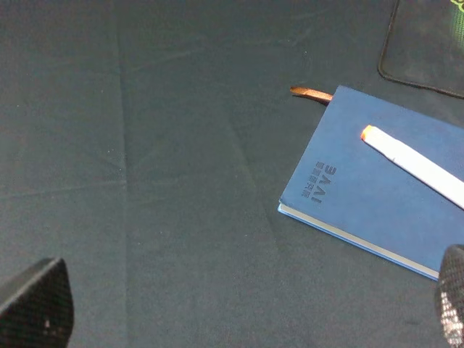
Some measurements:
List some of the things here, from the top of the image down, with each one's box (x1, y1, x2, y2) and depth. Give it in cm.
1. black mouse pad: [378, 0, 464, 98]; 49.9 cm
2. blue notebook: [278, 86, 464, 280]; 38.4 cm
3. white marker pen: [361, 125, 464, 210]; 38.4 cm

